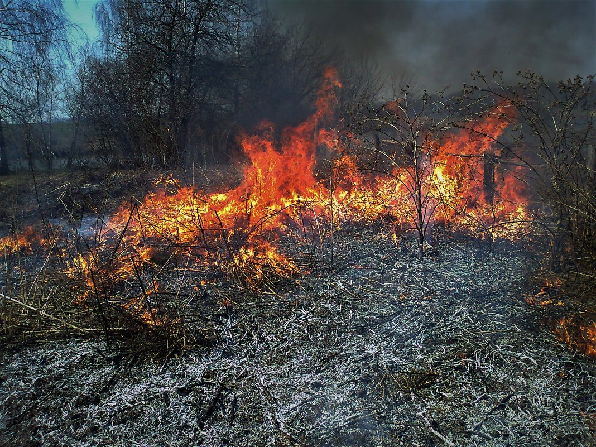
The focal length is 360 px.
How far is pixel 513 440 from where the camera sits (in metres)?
2.06

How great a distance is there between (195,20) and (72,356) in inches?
477

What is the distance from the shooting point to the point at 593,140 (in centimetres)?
379

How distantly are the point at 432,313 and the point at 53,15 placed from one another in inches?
602

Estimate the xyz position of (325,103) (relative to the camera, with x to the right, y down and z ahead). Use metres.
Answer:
(0.62, -2.74, 8.23)

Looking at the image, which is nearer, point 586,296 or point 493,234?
point 586,296

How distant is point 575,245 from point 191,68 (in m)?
12.0

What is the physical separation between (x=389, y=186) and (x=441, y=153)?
1204mm

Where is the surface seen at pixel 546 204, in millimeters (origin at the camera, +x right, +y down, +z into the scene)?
(2417, -184, 3508)

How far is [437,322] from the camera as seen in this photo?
3.18 metres

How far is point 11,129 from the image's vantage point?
1291cm

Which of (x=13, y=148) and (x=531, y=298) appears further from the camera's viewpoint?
(x=13, y=148)

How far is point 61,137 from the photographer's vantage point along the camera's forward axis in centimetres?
1465

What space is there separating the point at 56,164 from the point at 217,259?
13.1 metres

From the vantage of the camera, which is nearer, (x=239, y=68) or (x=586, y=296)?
(x=586, y=296)

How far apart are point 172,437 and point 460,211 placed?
4.65 meters

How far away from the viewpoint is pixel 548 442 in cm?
203

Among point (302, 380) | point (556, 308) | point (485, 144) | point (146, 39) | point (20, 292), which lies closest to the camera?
point (302, 380)

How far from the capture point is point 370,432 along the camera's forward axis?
2.16 metres

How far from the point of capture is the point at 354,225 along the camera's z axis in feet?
19.0

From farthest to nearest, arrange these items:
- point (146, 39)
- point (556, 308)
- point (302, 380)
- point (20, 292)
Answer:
point (146, 39) → point (20, 292) → point (556, 308) → point (302, 380)

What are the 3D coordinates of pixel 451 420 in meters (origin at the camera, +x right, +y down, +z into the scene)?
(0.94, 1.20, 2.20)

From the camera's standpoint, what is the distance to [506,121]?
14.8 feet
